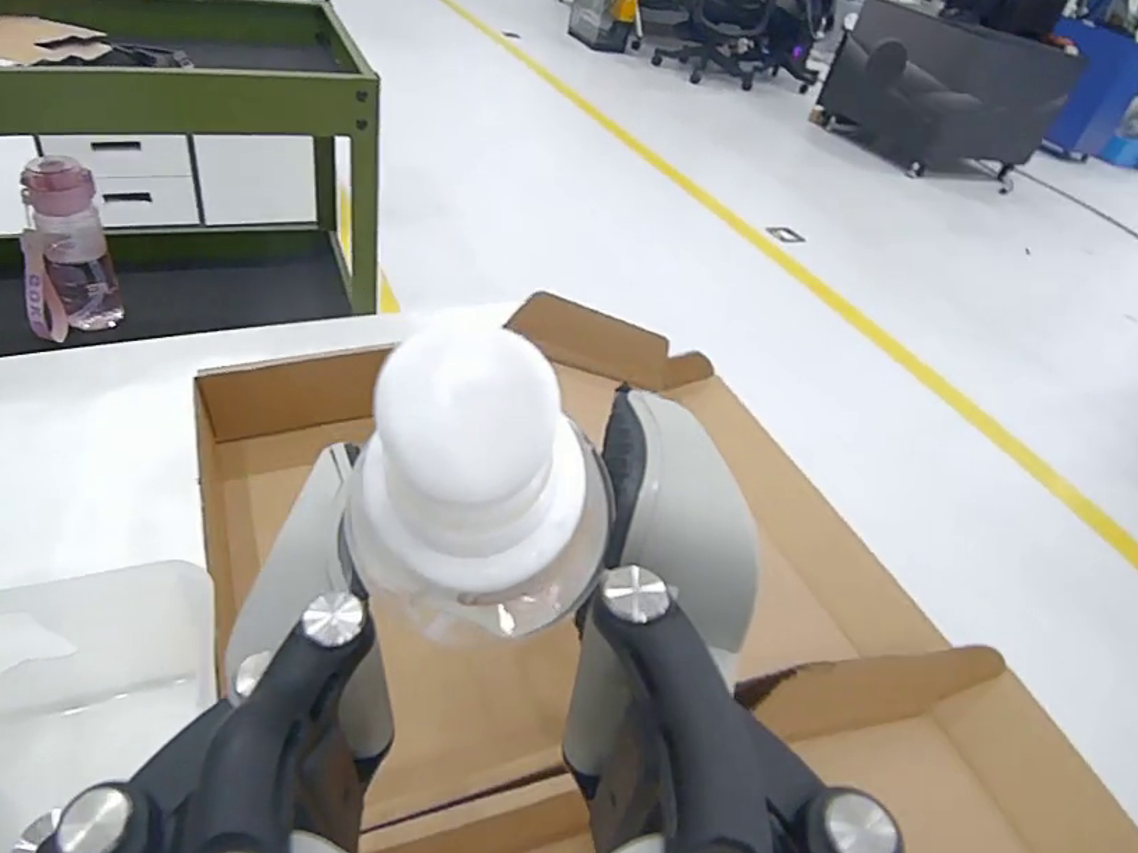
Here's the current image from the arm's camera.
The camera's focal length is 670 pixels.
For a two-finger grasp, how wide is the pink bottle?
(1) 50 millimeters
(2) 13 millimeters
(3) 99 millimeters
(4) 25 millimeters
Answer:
(3)
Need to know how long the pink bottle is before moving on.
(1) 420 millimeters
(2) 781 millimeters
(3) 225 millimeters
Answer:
(3)
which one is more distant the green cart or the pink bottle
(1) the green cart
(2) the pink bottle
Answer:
(2)
